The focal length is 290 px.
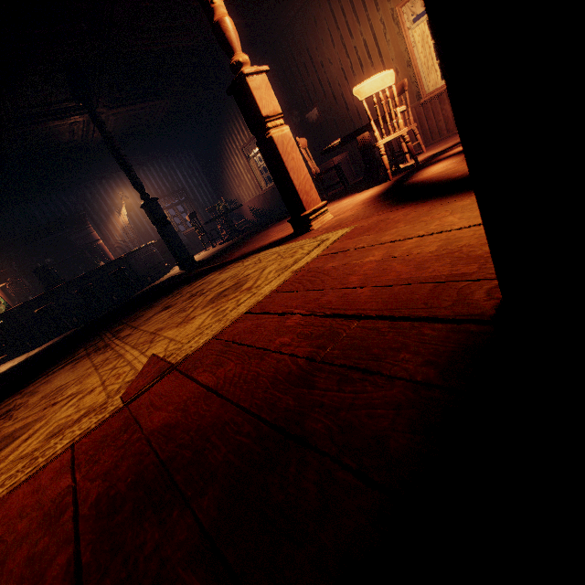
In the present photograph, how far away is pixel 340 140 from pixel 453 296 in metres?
4.04

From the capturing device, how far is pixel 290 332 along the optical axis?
1.20 meters

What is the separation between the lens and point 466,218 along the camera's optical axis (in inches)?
56.1

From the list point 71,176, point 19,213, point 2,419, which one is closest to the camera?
point 2,419

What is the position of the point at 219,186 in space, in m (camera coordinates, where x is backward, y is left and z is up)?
(-12.19, 3.03, 4.44)

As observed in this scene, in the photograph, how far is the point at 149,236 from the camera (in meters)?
11.1

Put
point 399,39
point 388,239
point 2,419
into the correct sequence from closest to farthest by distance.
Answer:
point 388,239
point 2,419
point 399,39

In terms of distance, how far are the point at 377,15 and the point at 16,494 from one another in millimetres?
7976

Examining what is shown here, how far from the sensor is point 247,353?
1.21 meters

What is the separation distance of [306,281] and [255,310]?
0.34 metres

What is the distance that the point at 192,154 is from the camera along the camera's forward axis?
12.2m

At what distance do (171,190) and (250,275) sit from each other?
10913mm

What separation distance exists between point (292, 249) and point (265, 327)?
1.40m

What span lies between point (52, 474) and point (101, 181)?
11745 millimetres

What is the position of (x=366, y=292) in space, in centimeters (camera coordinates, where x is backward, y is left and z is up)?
(-120, -30, 0)

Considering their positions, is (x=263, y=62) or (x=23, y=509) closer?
(x=23, y=509)

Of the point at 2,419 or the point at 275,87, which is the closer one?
the point at 2,419

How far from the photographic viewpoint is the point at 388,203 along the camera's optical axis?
2.63 meters

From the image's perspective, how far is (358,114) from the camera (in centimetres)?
682

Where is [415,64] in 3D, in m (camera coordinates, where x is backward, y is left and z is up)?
(-5.54, -2.33, 4.32)

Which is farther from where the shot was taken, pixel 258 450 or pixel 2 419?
pixel 2 419

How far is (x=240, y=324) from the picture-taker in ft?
5.10

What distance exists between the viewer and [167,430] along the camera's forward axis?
37.9 inches
